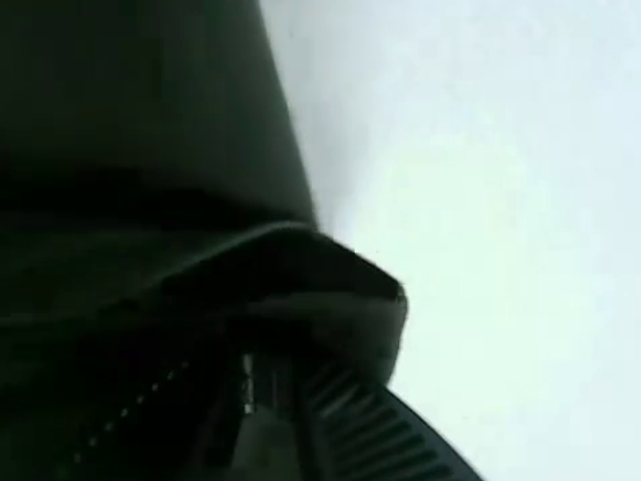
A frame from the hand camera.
Pick the farther one: pixel (574,229) or pixel (532,27).
=> pixel (574,229)
Pick the farther one: pixel (293,235) or pixel (534,155).
=> pixel (534,155)
How far into the scene is pixel (440,184), counting from the camera? Measure in centimetres. Number only.
=> 14.9
Range to pixel (535,222)? Measure in centimetres. Number only.
=> 16.5
